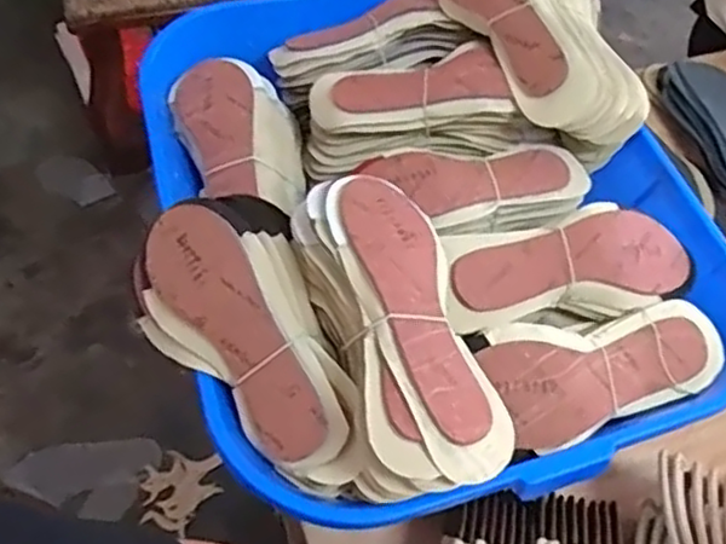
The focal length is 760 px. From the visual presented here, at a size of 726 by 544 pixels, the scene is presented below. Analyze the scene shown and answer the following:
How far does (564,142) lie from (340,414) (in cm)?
43.0

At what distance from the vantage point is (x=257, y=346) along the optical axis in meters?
0.602

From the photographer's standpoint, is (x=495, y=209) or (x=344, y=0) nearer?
(x=495, y=209)

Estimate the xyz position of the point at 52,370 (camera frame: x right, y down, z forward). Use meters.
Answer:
(-0.599, 0.186, 1.543)

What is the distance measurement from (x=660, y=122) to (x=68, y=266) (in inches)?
48.44

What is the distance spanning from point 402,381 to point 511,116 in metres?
0.370

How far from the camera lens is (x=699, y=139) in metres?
0.996

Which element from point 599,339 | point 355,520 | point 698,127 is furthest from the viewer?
point 698,127

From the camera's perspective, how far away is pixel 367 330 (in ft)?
1.898

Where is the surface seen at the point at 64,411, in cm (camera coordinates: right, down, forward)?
(-55.7, 25.7, 149.9)

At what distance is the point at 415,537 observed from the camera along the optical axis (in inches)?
29.08

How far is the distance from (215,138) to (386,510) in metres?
0.405

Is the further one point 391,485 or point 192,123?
point 192,123

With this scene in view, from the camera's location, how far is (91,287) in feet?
5.461

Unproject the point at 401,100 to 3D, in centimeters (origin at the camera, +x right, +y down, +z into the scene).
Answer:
(4.1, -18.4, 80.2)

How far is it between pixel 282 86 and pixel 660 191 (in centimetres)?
43.7

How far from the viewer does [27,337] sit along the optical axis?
5.067 ft

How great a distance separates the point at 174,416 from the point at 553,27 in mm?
1048

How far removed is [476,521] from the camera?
2.172ft

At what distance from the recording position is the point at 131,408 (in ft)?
4.931

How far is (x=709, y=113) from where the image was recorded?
103.4cm

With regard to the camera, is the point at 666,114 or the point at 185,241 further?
the point at 666,114

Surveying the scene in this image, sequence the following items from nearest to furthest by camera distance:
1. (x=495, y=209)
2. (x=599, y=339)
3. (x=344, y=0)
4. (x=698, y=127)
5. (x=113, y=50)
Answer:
(x=599, y=339) < (x=495, y=209) < (x=344, y=0) < (x=698, y=127) < (x=113, y=50)
